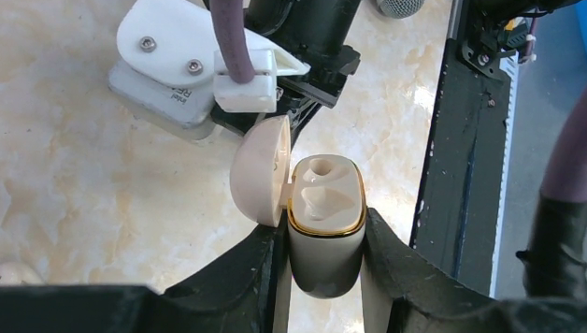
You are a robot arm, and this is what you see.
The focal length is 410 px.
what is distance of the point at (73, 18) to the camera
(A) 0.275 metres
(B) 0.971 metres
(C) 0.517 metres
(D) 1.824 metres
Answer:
(A)
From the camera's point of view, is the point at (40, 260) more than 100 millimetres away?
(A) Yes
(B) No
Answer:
(A)
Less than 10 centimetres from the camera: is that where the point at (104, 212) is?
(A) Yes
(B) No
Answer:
(B)
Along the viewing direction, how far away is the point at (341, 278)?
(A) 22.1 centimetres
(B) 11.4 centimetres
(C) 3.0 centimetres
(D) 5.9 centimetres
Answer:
(B)
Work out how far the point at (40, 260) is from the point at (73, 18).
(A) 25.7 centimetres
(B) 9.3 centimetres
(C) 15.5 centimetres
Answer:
(C)
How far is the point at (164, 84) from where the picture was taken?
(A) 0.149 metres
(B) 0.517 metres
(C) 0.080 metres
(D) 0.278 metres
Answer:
(A)
